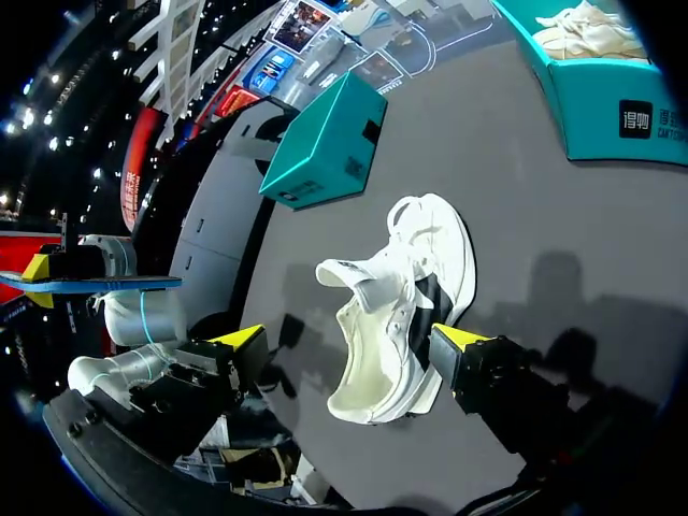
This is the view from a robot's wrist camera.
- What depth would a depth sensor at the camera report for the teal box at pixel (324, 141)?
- I'd estimate 0.414 m.
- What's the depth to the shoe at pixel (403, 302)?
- I'd say 0.200 m.
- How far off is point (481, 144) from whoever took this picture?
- It's roughly 0.283 m from the lens.
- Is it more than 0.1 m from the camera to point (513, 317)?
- Yep
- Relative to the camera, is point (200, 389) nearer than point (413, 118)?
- Yep
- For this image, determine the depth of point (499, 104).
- That's 0.262 m.
